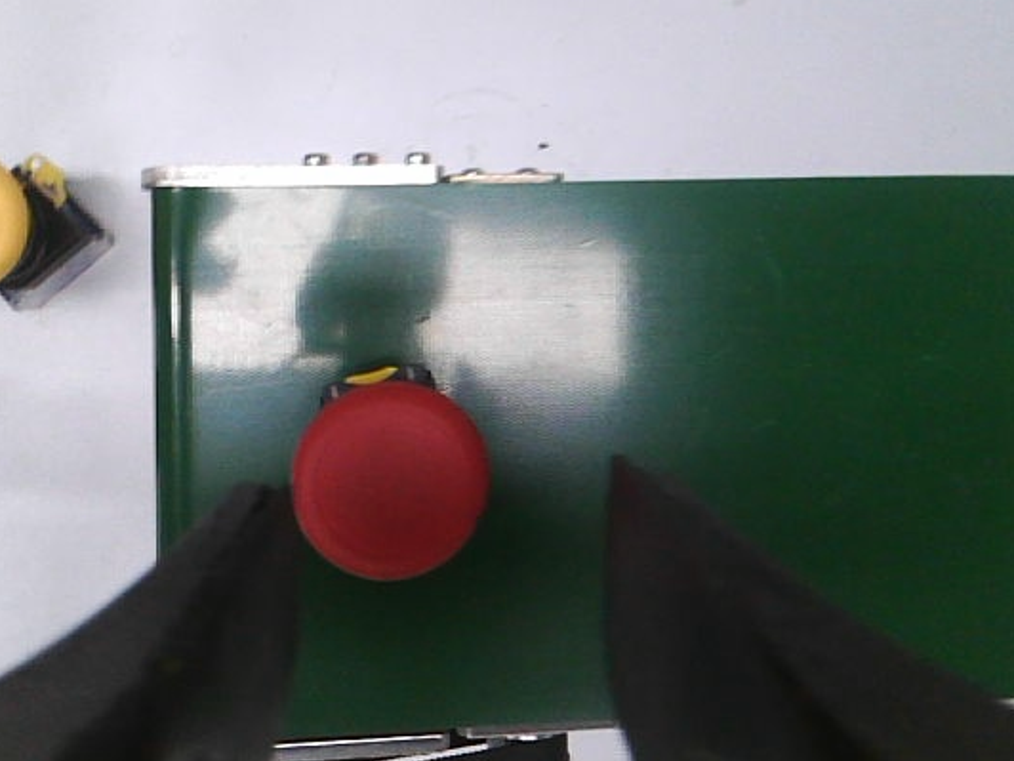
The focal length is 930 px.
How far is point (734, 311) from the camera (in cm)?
25.7
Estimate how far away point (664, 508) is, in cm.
10.7
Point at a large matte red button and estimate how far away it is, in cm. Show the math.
Location: (393, 460)
Endpoints: (391, 382), (391, 578)
Apparent size = 578 - 382 = 196 px
Real size ≈ 3.7 cm
Distance from the camera = focal length · real size / apparent size = 930 · 3.7 / 196 = 17.6 cm
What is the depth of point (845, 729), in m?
0.064
